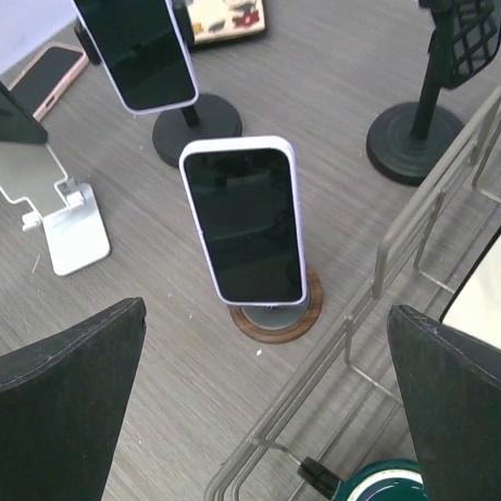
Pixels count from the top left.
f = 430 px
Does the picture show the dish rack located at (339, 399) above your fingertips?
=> no
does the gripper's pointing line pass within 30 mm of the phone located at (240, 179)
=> no
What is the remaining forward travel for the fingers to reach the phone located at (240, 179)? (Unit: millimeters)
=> 135 mm
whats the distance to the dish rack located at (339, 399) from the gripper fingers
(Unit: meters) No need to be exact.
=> 0.26 m
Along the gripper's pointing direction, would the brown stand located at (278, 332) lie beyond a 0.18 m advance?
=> no
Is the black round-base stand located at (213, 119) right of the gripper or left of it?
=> left
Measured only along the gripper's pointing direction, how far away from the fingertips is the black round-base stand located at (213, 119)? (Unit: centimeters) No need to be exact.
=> 38 cm
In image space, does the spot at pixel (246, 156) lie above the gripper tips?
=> yes
